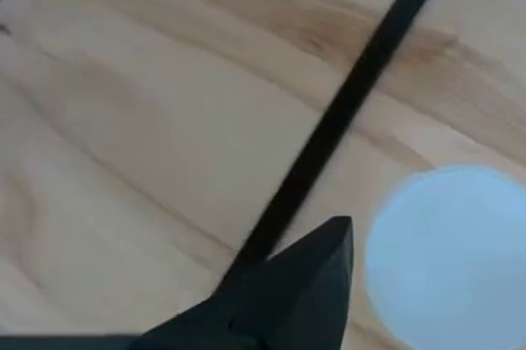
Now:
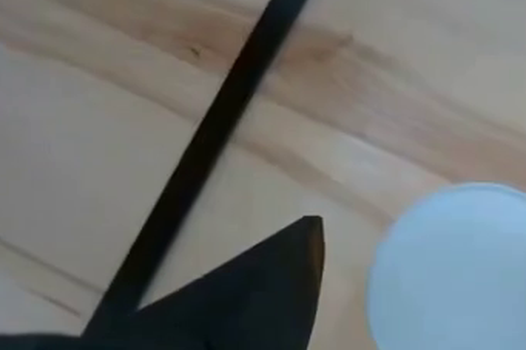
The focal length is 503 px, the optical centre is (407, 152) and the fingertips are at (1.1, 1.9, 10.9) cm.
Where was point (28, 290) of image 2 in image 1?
[177, 246]
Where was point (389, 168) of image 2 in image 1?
[486, 161]
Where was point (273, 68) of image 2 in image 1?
[389, 67]
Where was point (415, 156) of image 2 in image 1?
[510, 151]
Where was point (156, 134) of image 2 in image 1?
[283, 120]
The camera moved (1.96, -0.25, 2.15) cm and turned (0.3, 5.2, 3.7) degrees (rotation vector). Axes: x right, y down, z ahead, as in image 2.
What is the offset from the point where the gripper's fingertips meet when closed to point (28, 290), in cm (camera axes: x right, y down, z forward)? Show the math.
In image 1: (177, 246)
Lens distortion: small
With the camera's turn undone = (177, 246) rotated by (-0.3, -5.2, -3.7) degrees = (126, 270)
Disparity in x = 126 - 28 = 98 px
Pixels from centre = 126 - 407 = -281 px
Depth = (focal length * move right - pixels from centre * move ahead) / disparity = (503 * 1.96 - (-281) * 2.15) / 98 = (985.88 - (-604.15)) / 98 = 1590.03 / 98 = 16.2 cm
Right of the camera ~ -12.4 cm
Down from the camera ~ 4.5 cm
From the fingertips = (right, down, depth) - fingertips = (-12.4, 4.5, 16.2) - (1.1, 1.9, 10.9) = (-13.5, 2.6, 5.3) cm
Between the fingers? no
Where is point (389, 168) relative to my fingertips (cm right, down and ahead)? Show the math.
In image 1: (486, 161)
Lens distortion: small
With the camera's turn undone = (486, 161) rotated by (-0.3, -5.2, -3.7) degrees = (440, 160)
Disparity in x = 440 - 389 = 51 px
Pixels from centre = 440 - 407 = 33 px
Depth = (focal length * move right - pixels from centre * move ahead) / disparity = (503 * 1.96 - 33 * 2.15) / 51 = (985.88 - 70.95) / 51 = 914.93 / 51 = 17.9 cm
Right of the camera = (x - centre x) * depth / focal length = (389 - 407) * 17.9 / 503 = -0.6 cm
Down from the camera = (y - centre y) * depth / focal length = (168 - 152) * 17.9 / 503 = 0.6 cm
From the fingertips = (right, down, depth) - fingertips = (-0.6, 0.6, 17.9) - (1.1, 1.9, 10.9) = (-1.7, -1.3, 7.0) cm
Between the fingers? no
